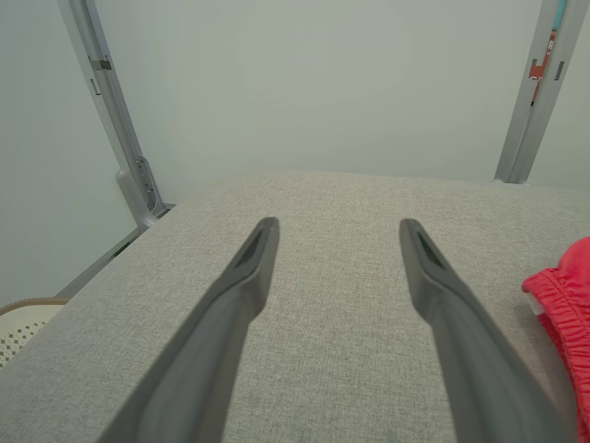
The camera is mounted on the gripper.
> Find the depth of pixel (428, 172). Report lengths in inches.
about 27.7 in
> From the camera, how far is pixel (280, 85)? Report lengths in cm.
about 69.3 cm
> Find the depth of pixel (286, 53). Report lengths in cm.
about 65.1 cm
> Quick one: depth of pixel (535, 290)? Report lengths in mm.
about 188 mm
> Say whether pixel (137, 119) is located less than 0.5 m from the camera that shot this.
no
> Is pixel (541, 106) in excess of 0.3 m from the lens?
yes
